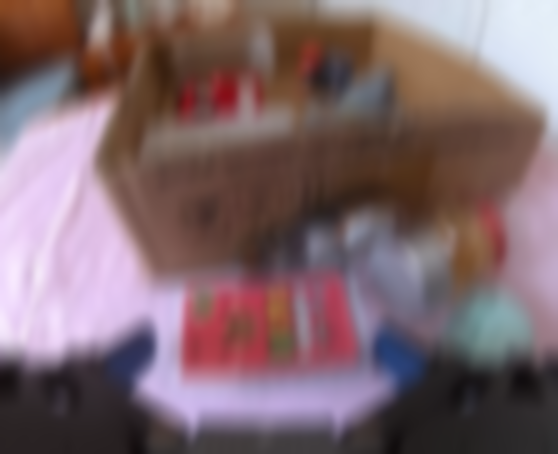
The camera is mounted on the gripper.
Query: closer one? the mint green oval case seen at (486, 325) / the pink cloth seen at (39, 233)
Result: The mint green oval case.
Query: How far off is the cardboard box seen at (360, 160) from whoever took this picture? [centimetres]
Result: Around 14 cm.
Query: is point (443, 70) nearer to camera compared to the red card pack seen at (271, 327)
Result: No.
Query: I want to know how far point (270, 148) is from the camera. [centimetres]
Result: Around 13 cm.
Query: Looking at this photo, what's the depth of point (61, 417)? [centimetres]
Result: Around 5 cm.
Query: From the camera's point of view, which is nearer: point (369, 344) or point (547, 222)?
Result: Point (369, 344).
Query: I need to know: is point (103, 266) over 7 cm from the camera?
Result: Yes.
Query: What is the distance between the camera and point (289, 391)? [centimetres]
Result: Around 13 cm.
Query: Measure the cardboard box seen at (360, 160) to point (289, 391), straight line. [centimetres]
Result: Around 10 cm.
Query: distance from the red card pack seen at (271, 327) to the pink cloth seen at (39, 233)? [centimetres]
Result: Around 18 cm.
